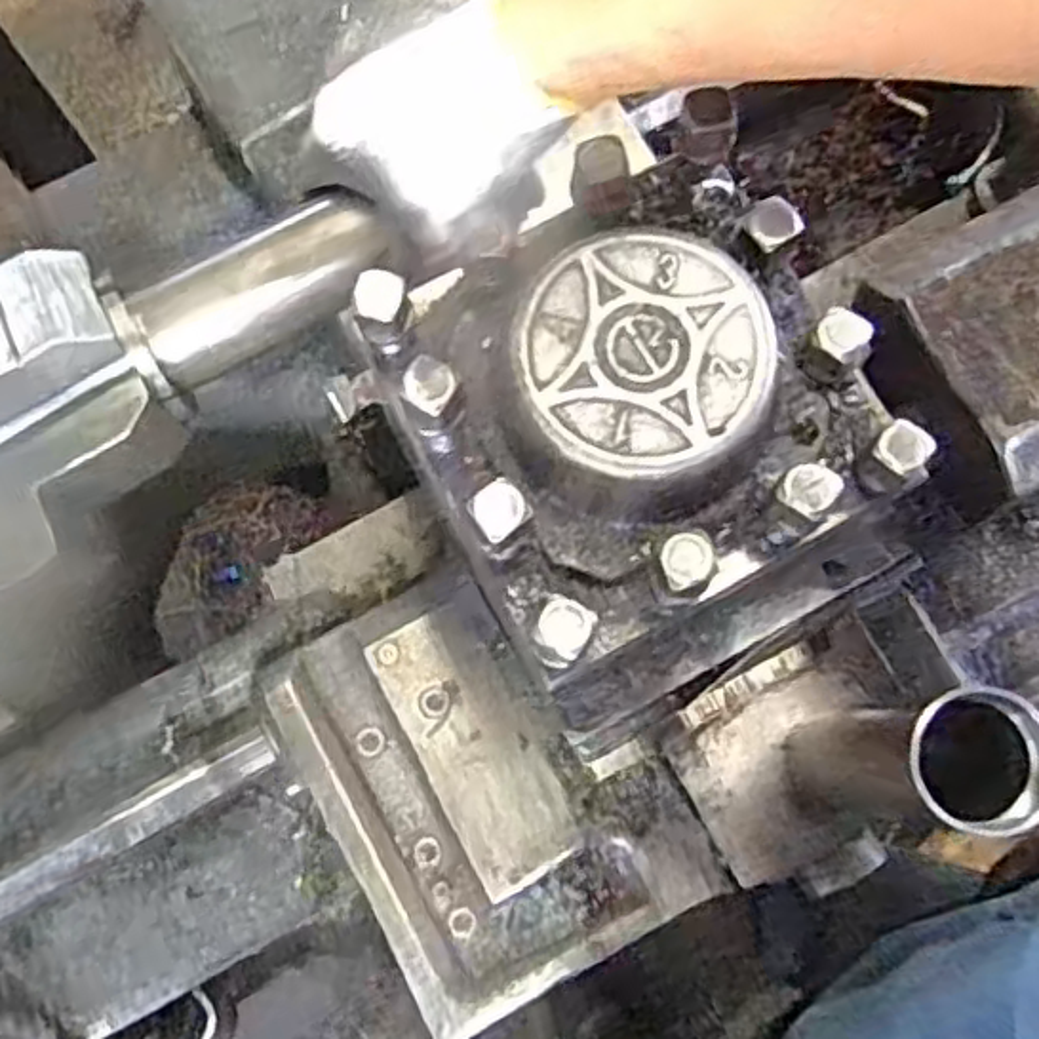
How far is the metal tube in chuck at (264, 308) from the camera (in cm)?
42.2
